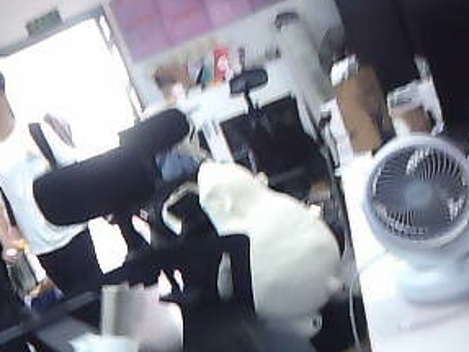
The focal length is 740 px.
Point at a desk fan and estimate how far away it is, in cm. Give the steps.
Position in the image: (425, 189)
Opposite edges: (409, 137), (450, 300)
Span in pixels = √((450 − 409)² + (300 − 137)²) = 168 px
Actual span ≈ 31.5 cm
Distance from the camera = focal length × actual span / span in pixels = 740 × 31.5 / 168 = 138.8 cm
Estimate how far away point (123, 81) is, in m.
6.732
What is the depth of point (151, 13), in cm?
660.9
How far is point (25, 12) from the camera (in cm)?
677.4
